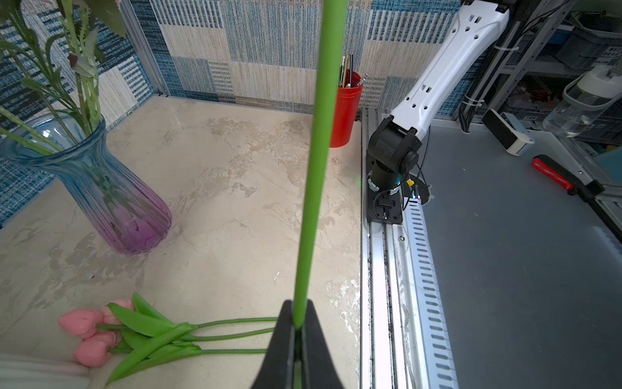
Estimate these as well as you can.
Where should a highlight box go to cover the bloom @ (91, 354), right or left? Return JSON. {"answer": "left"}
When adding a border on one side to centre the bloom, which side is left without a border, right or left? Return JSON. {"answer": "right"}
